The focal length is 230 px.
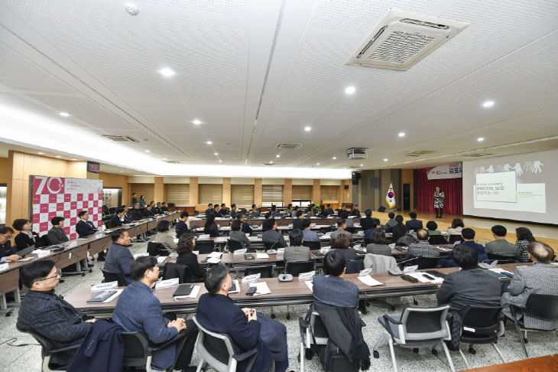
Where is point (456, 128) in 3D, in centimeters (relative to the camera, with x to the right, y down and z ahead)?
(431, -138, 561)

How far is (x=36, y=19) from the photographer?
1987 mm

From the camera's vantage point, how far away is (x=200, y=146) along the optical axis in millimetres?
7973

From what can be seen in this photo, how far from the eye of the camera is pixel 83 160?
307 inches

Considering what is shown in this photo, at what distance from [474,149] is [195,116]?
946 cm

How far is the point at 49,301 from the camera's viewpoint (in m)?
1.73

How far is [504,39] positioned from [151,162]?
14.0 meters

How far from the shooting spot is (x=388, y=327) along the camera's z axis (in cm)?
225

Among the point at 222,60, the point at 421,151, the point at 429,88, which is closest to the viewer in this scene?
the point at 222,60

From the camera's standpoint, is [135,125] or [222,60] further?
[135,125]

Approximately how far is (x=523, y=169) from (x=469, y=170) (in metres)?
2.23

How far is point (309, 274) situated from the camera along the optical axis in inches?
117

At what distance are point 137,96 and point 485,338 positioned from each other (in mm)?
5335

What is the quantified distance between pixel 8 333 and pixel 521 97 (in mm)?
7962

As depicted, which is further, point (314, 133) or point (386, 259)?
point (314, 133)

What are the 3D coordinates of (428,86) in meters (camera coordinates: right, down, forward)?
(2.12, -1.42, 3.28)

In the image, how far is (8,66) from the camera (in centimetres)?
275

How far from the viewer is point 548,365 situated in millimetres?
1285

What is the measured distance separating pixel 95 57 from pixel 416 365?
4.80 meters

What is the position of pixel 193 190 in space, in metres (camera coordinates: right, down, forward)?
(-5.84, 0.34, 15.84)

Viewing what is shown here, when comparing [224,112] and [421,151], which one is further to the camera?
[421,151]

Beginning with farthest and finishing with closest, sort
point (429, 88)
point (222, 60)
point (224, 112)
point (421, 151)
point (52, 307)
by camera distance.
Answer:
1. point (421, 151)
2. point (224, 112)
3. point (429, 88)
4. point (222, 60)
5. point (52, 307)

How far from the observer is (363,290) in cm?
265
